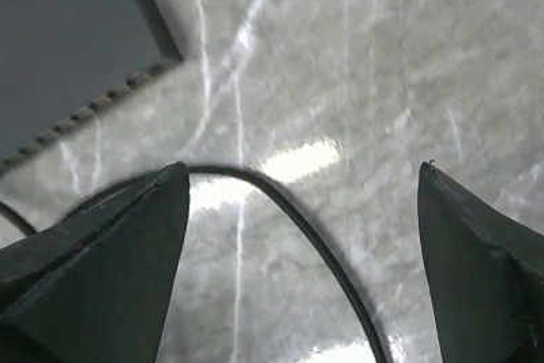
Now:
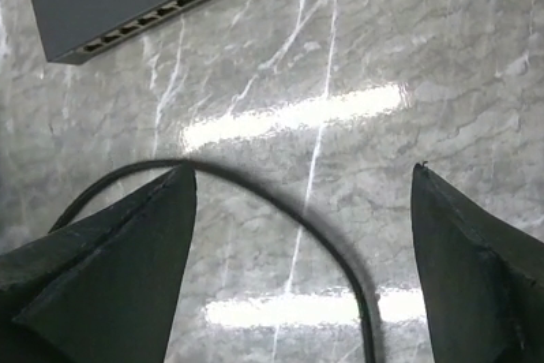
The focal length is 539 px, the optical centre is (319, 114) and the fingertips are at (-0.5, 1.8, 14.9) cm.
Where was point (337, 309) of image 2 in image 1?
out of view
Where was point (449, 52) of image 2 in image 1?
[343, 117]
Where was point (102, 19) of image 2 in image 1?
[18, 132]
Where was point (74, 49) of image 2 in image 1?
out of view
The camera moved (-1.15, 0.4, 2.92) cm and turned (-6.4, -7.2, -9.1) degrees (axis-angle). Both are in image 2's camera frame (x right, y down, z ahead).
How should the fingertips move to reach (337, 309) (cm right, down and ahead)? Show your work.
Same point in image 1: out of view, so can't triangulate
Estimated depth: about 28.7 cm
Right of the camera = (x - centre x) * depth / focal length = (337 - 319) * 28.7 / 539 = 1.0 cm
Down from the camera = (y - centre y) * depth / focal length = (309 - 114) * 28.7 / 539 = 10.4 cm
Offset = (right, down, depth) - fingertips = (1.0, 10.4, 28.7) - (-0.5, 1.8, 14.9) = (1.5, 8.6, 13.8) cm
Would closing now pinch that exact spot? no
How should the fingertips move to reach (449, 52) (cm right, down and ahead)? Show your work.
Same point in image 1: (343, 117)
Lens distortion: small
With the camera's turn undone = (343, 117) rotated by (6.4, 7.2, 9.1) degrees = (416, 66)
Parallax in x = 416 - 449 = -33 px
Pixels from centre = 416 - 319 = 97 px
Depth = (focal length * move right - pixels from centre * move ahead) / parallax = (539 * (-1.15) - 97 * 2.92) / (-33) = (-619.85 - 283.24) / (-33) = -903.09 / (-33) = 27.4 cm
Right of the camera = (x - centre x) * depth / focal length = (449 - 319) * 27.4 / 539 = 6.6 cm
Down from the camera = (y - centre y) * depth / focal length = (52 - 114) * 27.4 / 539 = -3.2 cm
Offset = (right, down, depth) - fingertips = (6.6, -3.2, 27.4) - (-0.5, 1.8, 14.9) = (7.1, -5.0, 12.5) cm
Would closing now pinch that exact spot? no
